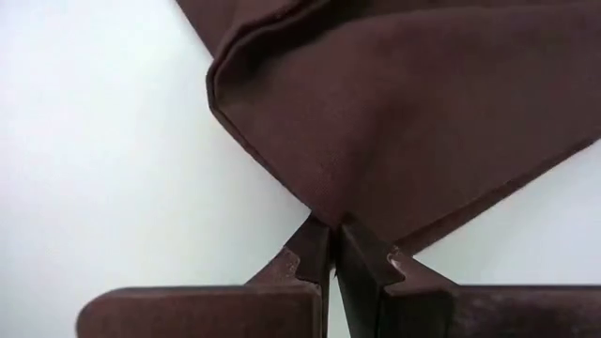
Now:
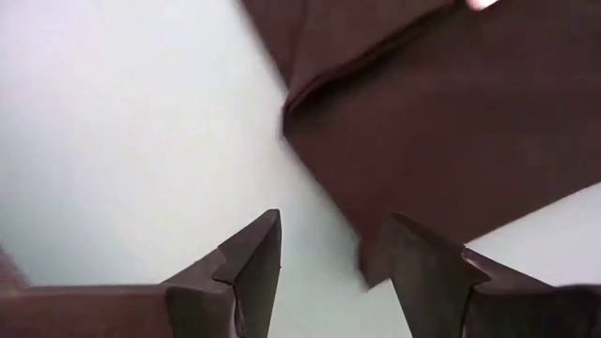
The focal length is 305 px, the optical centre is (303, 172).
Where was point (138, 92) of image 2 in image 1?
[76, 137]
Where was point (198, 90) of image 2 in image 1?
[142, 124]
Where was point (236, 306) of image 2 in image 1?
on the gripper
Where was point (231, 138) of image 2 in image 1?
[184, 171]
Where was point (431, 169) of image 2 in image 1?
[415, 169]
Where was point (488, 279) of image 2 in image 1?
on the gripper
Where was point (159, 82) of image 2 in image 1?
[97, 122]
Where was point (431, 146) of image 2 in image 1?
[410, 144]
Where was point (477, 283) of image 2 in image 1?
on the gripper
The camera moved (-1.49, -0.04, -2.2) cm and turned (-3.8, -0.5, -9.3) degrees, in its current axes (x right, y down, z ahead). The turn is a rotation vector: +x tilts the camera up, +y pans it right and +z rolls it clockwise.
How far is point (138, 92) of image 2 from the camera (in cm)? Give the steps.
In image 1: (76, 137)
Lens distortion: small
With the camera's turn undone = (76, 137) rotated by (3.8, 0.5, 9.3) degrees = (87, 80)
Shift in x = 87 - 138 = -51 px
Pixels from centre = 87 - 303 = -216 px
Depth = (focal length * move right - pixels from centre * move ahead) / shift = (305 * (-1.49) - (-216) * (-2.2)) / (-51) = (-454.45 - 475.2) / (-51) = -929.65 / (-51) = 18.2 cm
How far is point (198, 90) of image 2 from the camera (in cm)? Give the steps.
In image 1: (142, 124)
Lens distortion: small
With the camera's turn undone = (142, 124) rotated by (3.8, 0.5, 9.3) degrees = (155, 78)
Shift in x = 155 - 198 = -43 px
Pixels from centre = 155 - 303 = -148 px
Depth = (focal length * move right - pixels from centre * move ahead) / shift = (305 * (-1.49) - (-148) * (-2.2)) / (-43) = (-454.45 - 325.6) / (-43) = -780.05 / (-43) = 18.1 cm
